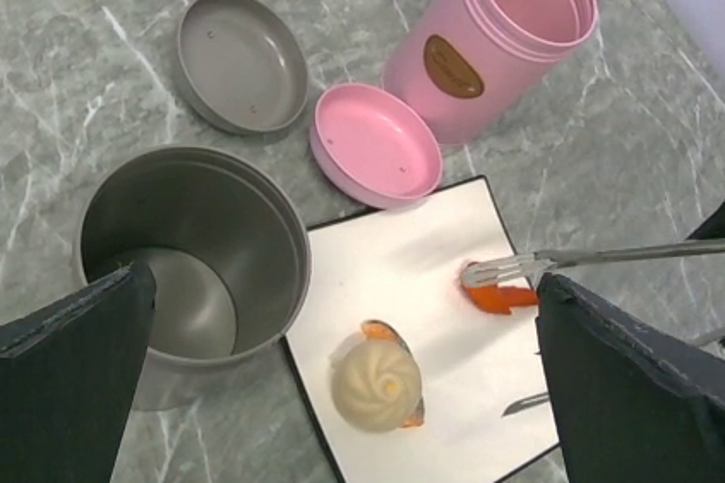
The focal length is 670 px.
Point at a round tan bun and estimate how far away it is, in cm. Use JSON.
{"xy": [376, 379], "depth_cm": 42.5}
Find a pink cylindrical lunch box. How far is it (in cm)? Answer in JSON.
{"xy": [501, 31], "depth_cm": 45.8}
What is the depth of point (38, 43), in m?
0.47
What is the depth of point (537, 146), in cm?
63.5
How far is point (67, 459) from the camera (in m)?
0.11
